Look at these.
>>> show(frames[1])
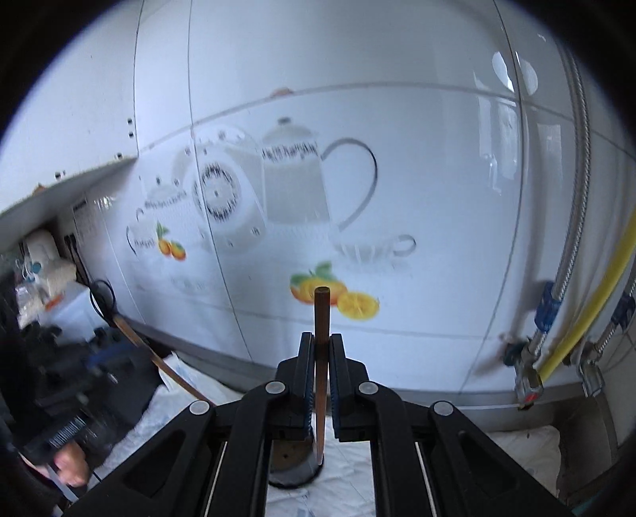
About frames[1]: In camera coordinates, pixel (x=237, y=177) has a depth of 0.23m.
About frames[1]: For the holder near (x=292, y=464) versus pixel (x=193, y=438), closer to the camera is pixel (x=193, y=438).
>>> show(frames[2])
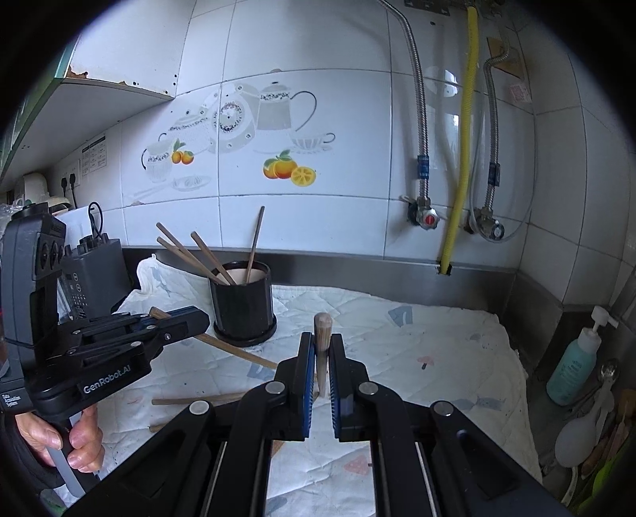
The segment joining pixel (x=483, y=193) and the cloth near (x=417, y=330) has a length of 0.28m.
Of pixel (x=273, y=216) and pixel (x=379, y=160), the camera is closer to pixel (x=379, y=160).
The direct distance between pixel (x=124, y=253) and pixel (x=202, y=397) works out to 0.49m.
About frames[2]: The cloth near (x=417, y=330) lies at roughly 0.40m from the camera.
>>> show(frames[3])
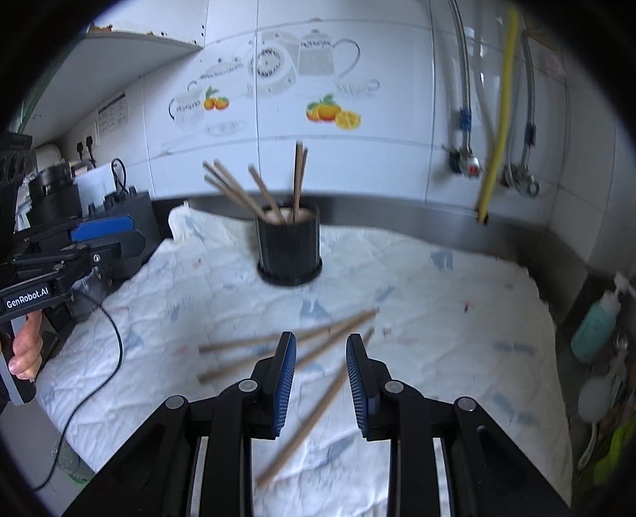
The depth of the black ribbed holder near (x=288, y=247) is 0.36m.
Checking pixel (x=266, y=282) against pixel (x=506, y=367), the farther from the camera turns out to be pixel (x=266, y=282).
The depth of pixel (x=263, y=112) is 0.39m.
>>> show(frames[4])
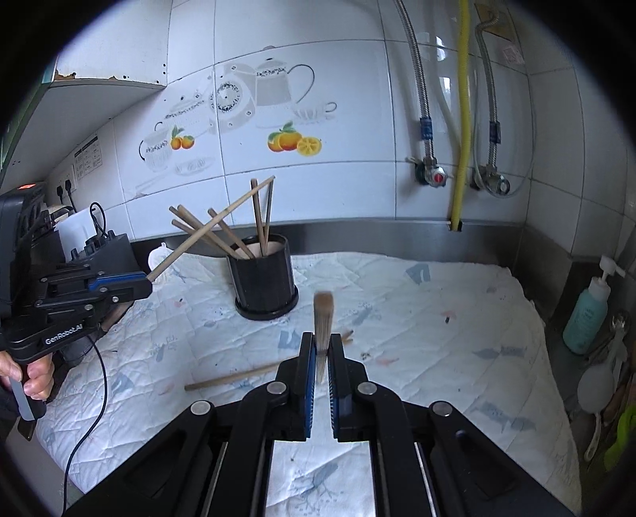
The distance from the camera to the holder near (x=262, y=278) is 0.36m.
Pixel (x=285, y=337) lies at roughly 0.35m from the camera.
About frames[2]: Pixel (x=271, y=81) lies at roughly 0.35m from the camera.
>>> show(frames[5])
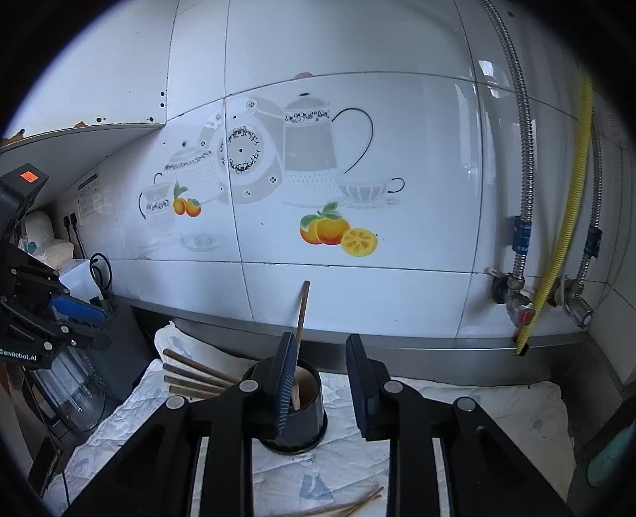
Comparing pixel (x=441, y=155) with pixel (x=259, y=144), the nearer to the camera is pixel (x=441, y=155).
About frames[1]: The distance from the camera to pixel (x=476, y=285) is 0.20m.
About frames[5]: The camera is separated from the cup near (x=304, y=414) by 0.25m.
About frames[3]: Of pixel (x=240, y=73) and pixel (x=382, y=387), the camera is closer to pixel (x=382, y=387).
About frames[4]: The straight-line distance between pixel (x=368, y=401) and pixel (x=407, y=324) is 0.30m.
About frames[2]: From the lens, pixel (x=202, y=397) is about 0.26m away.
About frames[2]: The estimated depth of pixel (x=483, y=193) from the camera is 0.36m.
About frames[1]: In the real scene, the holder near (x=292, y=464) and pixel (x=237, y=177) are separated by 0.33m, point to point.
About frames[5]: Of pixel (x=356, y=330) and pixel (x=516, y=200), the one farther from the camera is pixel (x=356, y=330).
